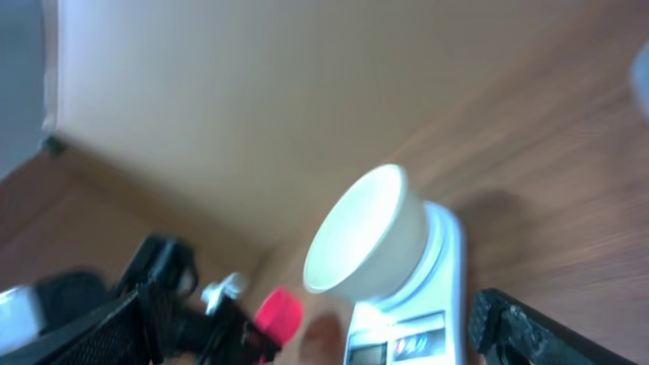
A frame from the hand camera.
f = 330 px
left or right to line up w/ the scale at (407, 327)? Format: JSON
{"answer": "right"}

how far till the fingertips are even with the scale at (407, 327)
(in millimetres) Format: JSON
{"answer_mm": 160}

